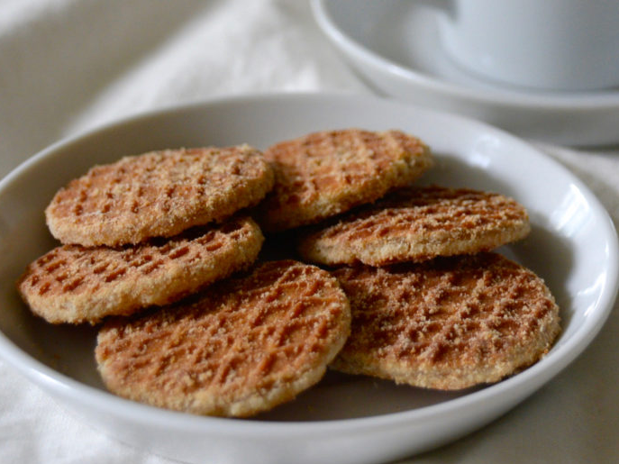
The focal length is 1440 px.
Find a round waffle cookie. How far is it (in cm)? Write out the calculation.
Pixel: (230, 343)
Edge pixels: (102, 377), (350, 312)
Size in pixels = √((350 - 102)² + (377 - 312)²) = 256 px
Actual size ≈ 5.6 cm
Depth = focal length × actual size / size in pixels = 1440 × 5.6 / 256 = 31.5 cm
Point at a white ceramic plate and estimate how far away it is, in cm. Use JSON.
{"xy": [341, 398], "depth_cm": 32.4}
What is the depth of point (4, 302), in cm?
33.6
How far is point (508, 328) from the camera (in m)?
0.324
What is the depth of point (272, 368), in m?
0.307
